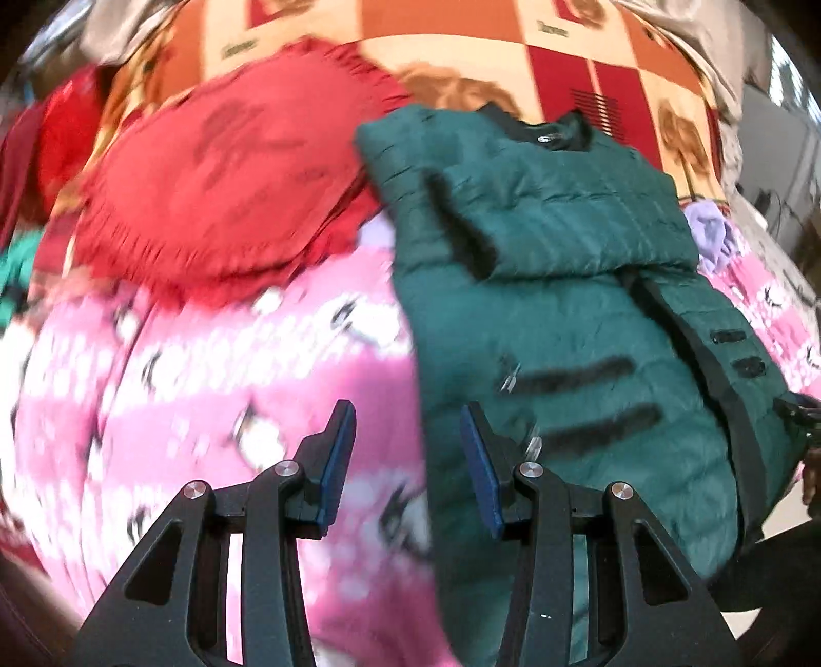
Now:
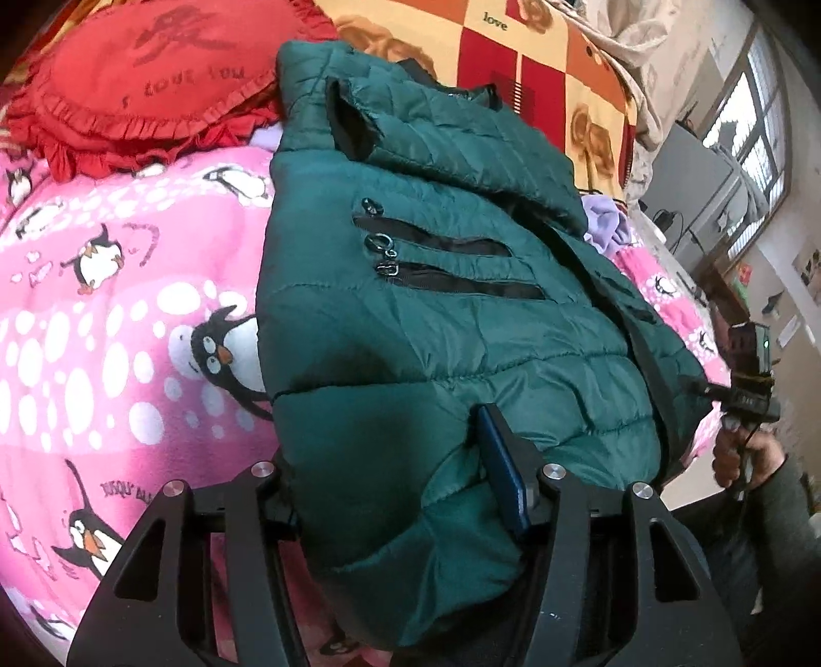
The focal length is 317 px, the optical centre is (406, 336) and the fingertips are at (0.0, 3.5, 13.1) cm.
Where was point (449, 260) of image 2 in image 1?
[578, 408]
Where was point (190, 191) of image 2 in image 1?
[324, 353]
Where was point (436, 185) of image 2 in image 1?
[558, 286]
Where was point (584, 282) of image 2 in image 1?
[697, 377]
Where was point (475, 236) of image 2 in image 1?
[602, 359]
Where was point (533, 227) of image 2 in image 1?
[653, 308]
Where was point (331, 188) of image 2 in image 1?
[466, 340]
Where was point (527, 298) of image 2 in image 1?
[644, 429]
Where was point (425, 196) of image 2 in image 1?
[553, 317]
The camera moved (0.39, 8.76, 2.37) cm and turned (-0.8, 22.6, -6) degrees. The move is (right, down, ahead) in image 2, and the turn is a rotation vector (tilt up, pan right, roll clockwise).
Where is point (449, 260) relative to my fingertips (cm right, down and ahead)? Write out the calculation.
In image 1: (578, 408)
Lens distortion: too large to triangulate
Depth by eye: about 16.1 cm
Right of the camera = (x - centre x) * depth / focal length = (449 - 406) * 16.1 / 317 = 2.2 cm
Down from the camera = (y - centre y) * depth / focal length = (260 - 336) * 16.1 / 317 = -3.9 cm
From the fingertips = (right, down, depth) - fingertips = (2.2, -3.9, 16.1) - (0.0, 3.5, 13.1) = (2.2, -7.4, 3.0) cm
Would the fingertips close on that exact spot? no
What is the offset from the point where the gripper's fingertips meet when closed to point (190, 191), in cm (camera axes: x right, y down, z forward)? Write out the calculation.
In image 1: (324, 353)
Lens distortion: too large to triangulate
Depth by eye: about 15.0 cm
Right of the camera: about -13.6 cm
Down from the camera: about -9.1 cm
From the fingertips = (right, down, depth) - fingertips = (-13.6, -9.1, 15.0) - (0.0, 3.5, 13.1) = (-13.6, -12.6, 1.9) cm
Would the fingertips close on that exact spot? no
